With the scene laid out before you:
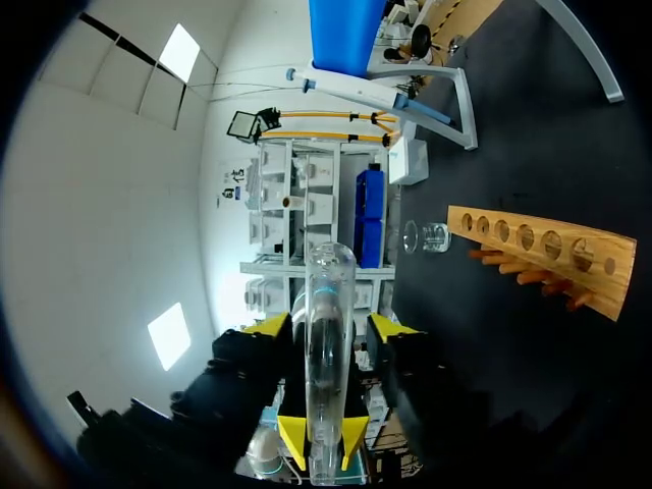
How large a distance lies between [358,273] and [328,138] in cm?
120.5

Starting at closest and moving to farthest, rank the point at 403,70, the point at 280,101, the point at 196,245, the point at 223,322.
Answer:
the point at 403,70
the point at 280,101
the point at 196,245
the point at 223,322

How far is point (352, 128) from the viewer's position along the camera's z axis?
214.6cm

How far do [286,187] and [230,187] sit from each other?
0.958 m

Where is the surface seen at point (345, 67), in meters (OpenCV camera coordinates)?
(0.019, -0.212, 0.204)

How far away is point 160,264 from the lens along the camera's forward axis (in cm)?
164.5

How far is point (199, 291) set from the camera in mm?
2354

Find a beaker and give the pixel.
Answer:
(435,235)

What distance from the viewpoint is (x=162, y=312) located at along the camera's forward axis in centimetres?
160.6

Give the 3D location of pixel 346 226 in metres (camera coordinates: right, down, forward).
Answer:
(0.184, -0.133, 2.378)

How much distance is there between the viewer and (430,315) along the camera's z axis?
43.8cm

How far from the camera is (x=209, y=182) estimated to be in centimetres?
227.5

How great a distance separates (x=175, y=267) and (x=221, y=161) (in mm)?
1345

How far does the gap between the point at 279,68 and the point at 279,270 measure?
2461 millimetres

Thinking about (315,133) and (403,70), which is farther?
(315,133)

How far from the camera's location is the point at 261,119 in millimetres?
1700

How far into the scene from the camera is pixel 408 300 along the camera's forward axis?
59.1 centimetres

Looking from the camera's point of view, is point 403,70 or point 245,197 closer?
point 403,70
